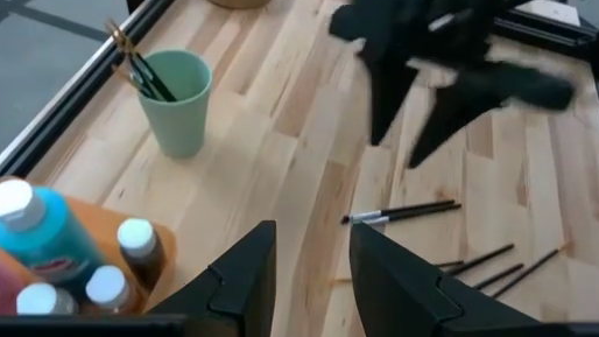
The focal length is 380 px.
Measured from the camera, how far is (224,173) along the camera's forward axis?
45.3cm

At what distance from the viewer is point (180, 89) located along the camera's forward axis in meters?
0.439

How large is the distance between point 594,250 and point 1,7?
242.7 cm

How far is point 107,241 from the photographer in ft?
1.176

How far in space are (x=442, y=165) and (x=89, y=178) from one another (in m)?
0.444

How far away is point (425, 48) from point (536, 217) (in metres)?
0.339

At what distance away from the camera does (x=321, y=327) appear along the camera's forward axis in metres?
0.370

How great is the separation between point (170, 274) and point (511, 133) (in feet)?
1.682

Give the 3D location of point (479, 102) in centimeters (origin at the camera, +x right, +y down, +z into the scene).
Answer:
(12.4, -4.6, 26.8)

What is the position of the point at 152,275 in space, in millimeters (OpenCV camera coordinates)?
(-127, 92, 315)

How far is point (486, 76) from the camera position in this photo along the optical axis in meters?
0.243

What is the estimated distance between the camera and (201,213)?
417mm

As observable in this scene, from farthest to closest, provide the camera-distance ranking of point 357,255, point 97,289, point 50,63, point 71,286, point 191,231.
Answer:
point 50,63
point 191,231
point 71,286
point 97,289
point 357,255

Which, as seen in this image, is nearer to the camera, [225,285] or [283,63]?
[225,285]

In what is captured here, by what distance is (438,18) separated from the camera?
0.753 ft

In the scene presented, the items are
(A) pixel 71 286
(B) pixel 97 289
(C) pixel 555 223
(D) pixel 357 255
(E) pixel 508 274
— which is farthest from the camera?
(C) pixel 555 223

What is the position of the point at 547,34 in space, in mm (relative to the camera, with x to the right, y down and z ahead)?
(453, -245, 717)

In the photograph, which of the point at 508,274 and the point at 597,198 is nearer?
the point at 508,274

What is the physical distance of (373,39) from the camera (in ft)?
0.962

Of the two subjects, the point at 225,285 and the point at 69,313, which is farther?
the point at 69,313

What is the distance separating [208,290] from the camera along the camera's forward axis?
6.5 centimetres

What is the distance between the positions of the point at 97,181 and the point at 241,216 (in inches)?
6.70

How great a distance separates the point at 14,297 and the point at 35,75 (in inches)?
65.14
